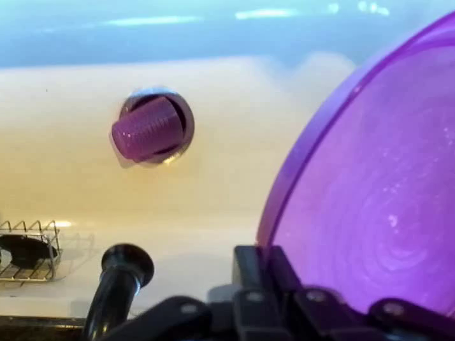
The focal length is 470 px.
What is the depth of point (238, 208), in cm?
72.3
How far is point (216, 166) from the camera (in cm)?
70.3
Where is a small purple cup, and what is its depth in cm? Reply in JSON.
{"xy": [147, 129], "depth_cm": 66.9}
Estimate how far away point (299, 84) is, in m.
0.64
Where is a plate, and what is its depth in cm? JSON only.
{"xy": [417, 173], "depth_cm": 19.7}
